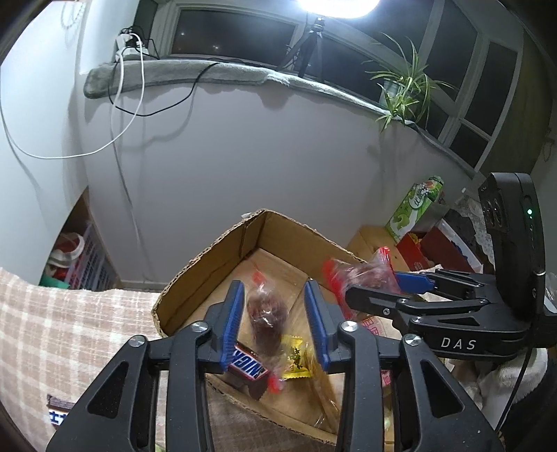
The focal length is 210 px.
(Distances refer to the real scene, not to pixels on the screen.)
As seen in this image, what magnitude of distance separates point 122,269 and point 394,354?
0.910m

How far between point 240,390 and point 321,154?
0.548 metres

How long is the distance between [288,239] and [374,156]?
505 mm

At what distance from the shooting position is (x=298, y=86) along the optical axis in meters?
0.397

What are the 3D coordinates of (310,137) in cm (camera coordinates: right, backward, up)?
(9.0, -50.0, 23.7)

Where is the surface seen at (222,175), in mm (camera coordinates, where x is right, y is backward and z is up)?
(-134, -528, 143)

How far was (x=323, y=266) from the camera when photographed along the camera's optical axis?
0.762ft

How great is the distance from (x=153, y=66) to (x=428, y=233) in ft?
3.101

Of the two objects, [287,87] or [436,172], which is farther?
[436,172]

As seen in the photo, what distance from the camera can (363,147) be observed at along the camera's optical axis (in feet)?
1.801

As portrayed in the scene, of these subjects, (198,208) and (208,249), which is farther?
(198,208)

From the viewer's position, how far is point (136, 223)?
56.1 cm

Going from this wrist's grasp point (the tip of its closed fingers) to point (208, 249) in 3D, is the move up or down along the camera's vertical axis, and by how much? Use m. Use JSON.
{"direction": "up", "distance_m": 0.020}

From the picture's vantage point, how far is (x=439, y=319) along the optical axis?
79 millimetres

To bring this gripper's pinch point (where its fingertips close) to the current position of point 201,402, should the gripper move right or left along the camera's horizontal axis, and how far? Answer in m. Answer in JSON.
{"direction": "left", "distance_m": 0.021}

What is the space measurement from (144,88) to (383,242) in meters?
0.915

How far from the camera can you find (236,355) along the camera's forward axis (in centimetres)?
14.6

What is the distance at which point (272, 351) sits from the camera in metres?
0.162

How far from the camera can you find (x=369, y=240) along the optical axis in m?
0.773

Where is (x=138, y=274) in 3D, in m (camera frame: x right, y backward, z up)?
(-0.552, -0.729, -0.176)

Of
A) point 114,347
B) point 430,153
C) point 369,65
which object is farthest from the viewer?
point 430,153

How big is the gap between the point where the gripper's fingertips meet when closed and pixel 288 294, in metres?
0.104

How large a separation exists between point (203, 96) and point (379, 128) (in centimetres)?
47.1

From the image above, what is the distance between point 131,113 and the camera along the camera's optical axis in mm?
343

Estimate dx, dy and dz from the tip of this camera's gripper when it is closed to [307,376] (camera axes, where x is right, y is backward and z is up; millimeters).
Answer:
(29, -24, -92)

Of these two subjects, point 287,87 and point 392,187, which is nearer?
point 287,87

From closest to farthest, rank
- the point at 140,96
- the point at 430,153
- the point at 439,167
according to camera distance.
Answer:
1. the point at 140,96
2. the point at 430,153
3. the point at 439,167
